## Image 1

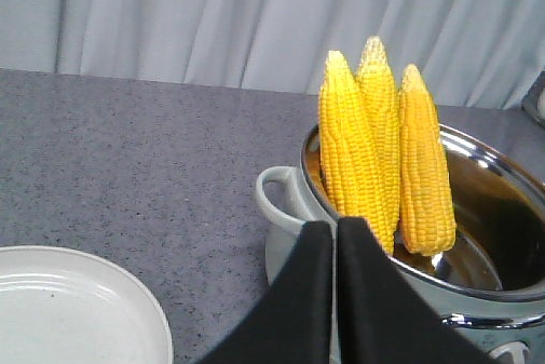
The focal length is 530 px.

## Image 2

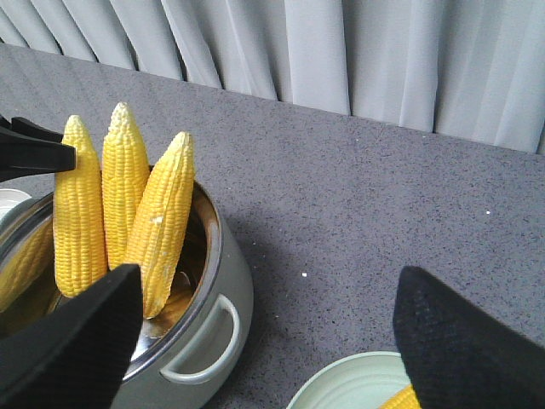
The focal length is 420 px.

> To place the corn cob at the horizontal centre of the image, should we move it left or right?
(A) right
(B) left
A
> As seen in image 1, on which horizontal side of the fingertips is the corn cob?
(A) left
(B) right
B
